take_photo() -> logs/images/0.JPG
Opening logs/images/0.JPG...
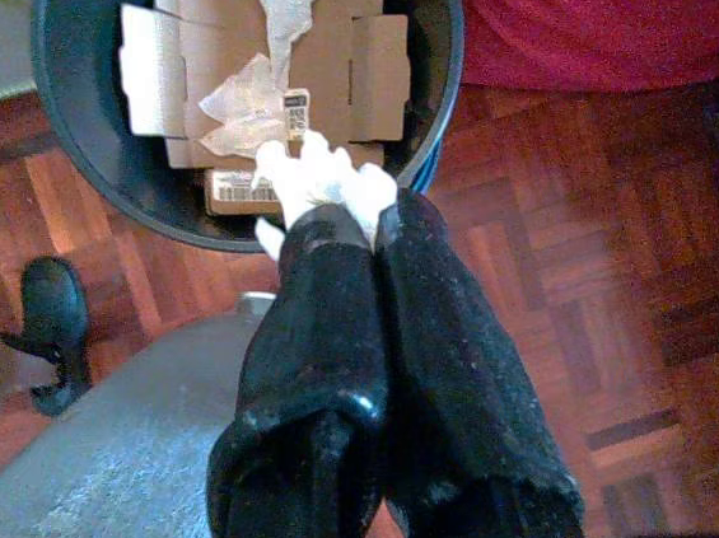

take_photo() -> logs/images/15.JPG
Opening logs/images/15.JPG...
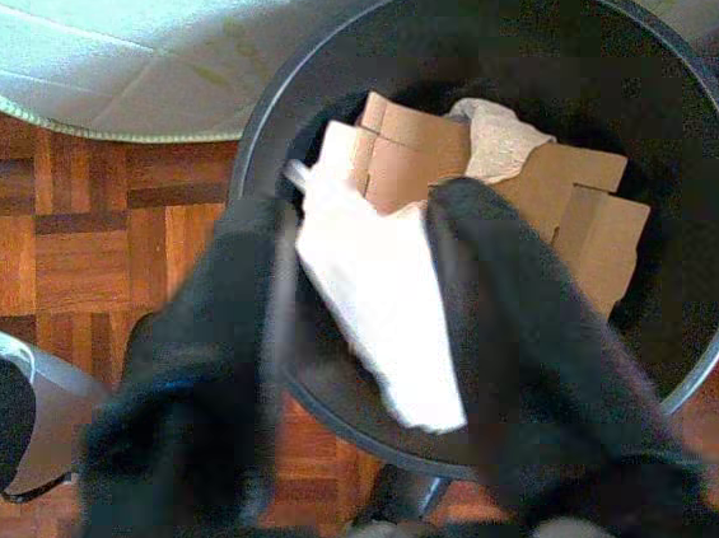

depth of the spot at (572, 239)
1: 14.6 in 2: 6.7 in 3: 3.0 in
1: 14.6 in
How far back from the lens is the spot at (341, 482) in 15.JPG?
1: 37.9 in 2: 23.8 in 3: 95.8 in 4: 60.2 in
2: 23.8 in
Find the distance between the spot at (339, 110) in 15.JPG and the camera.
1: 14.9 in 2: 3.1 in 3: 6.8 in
1: 14.9 in
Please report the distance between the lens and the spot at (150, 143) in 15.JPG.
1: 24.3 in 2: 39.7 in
1: 24.3 in
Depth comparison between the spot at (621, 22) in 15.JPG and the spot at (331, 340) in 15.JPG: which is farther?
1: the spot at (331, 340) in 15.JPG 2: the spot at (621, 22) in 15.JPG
1: the spot at (331, 340) in 15.JPG
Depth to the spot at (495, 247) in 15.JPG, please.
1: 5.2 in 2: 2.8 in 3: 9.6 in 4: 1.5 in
2: 2.8 in
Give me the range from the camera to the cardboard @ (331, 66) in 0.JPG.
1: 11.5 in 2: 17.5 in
2: 17.5 in
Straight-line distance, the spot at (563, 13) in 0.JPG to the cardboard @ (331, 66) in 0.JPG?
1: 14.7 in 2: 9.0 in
2: 9.0 in
